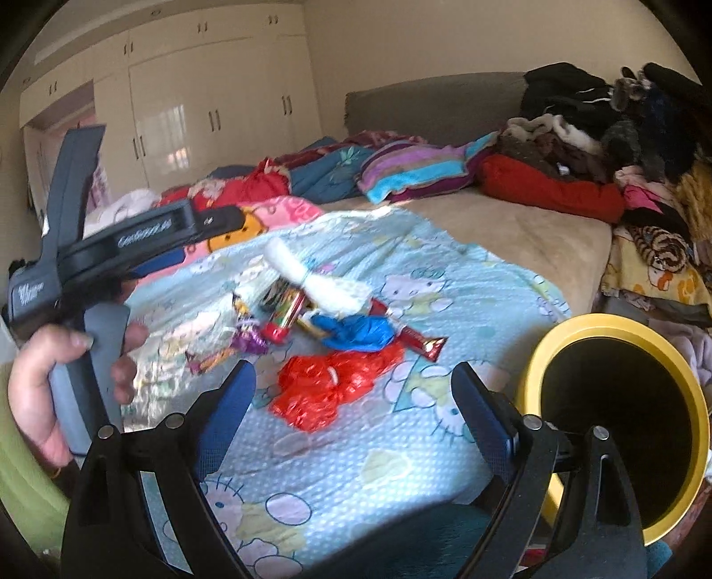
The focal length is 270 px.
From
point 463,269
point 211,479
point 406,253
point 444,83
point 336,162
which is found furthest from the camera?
point 444,83

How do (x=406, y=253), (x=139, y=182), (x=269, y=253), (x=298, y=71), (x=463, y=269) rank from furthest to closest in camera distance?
1. (x=298, y=71)
2. (x=139, y=182)
3. (x=406, y=253)
4. (x=463, y=269)
5. (x=269, y=253)

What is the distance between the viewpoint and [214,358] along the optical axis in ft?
0.93

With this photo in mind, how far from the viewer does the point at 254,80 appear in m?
2.05

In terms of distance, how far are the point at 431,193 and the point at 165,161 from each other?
8.181ft

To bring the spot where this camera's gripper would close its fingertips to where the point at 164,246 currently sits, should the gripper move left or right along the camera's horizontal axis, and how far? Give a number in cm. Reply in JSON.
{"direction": "left", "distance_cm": 9.8}

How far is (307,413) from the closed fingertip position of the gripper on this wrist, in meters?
0.09

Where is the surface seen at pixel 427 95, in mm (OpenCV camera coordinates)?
(484, -1292, 1406)

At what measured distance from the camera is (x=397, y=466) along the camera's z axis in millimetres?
179

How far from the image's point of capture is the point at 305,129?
2.65m

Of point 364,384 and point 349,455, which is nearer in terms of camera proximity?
point 349,455

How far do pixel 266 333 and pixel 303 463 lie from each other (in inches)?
6.66

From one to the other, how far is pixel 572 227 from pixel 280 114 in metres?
2.89

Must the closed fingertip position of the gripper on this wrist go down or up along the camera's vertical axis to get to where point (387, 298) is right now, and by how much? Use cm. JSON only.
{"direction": "up", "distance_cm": 2.9}

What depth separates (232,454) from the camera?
7.49 inches

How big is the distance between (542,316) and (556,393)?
12.6 cm

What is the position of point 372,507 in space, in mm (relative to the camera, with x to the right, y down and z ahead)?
(14, 160, 156)

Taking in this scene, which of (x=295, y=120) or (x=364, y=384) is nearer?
(x=364, y=384)

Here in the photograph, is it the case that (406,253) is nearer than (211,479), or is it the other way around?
(211,479)

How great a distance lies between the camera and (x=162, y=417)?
224 millimetres

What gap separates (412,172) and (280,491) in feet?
2.68

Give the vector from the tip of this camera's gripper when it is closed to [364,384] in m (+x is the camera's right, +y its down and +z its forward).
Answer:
(0.008, 0.040, 0.092)

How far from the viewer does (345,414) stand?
0.22 metres

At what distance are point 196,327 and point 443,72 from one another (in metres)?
2.07

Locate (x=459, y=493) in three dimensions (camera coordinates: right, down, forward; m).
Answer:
(0.091, 0.172, 0.175)

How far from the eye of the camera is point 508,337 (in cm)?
26.9

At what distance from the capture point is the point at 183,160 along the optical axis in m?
2.02
